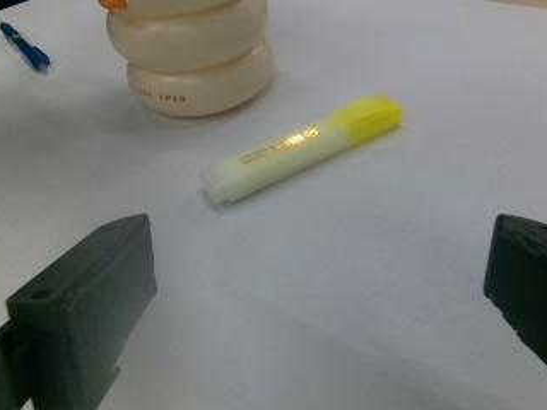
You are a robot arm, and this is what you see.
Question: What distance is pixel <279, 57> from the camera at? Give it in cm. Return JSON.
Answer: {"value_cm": 29.8}

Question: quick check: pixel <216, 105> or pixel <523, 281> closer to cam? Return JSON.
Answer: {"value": "pixel <523, 281>"}

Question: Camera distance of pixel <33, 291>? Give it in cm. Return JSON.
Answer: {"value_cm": 6.2}

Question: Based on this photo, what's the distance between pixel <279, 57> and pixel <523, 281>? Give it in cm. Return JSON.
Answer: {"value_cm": 26.3}

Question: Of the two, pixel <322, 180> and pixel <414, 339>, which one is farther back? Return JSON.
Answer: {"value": "pixel <322, 180>"}

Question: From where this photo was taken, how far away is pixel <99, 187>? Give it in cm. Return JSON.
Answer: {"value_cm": 21.2}

